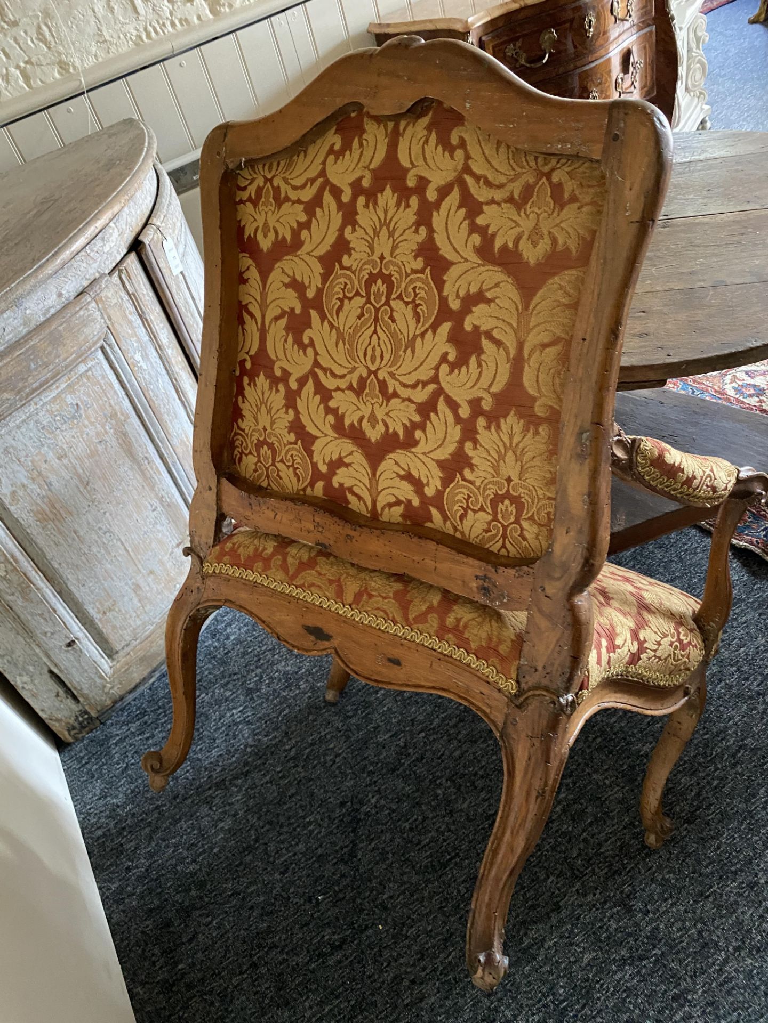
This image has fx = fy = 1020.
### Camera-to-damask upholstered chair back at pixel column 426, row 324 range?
122 centimetres.

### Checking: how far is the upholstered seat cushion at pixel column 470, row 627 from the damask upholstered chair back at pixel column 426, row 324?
38 centimetres.

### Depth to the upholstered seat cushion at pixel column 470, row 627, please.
128 centimetres.

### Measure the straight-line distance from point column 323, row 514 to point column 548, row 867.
73 centimetres.

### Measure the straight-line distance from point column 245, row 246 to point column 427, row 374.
33 centimetres.

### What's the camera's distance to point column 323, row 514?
138 centimetres.

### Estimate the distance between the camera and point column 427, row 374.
124 centimetres.

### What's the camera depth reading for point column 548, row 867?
165 centimetres.

